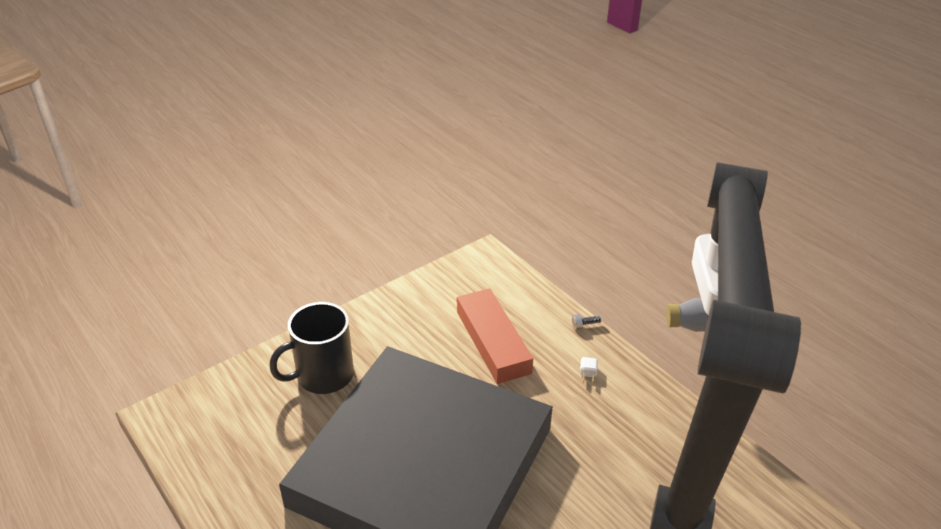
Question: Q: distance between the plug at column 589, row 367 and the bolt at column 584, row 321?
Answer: 0.10m.

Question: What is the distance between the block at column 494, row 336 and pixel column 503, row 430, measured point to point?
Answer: 0.18m.

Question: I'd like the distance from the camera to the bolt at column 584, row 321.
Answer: 1.26m.

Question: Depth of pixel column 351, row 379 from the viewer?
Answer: 1.18m.

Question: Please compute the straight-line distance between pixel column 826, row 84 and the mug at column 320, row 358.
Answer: 2.80m.

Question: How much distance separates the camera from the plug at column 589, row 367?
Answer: 1.18m.

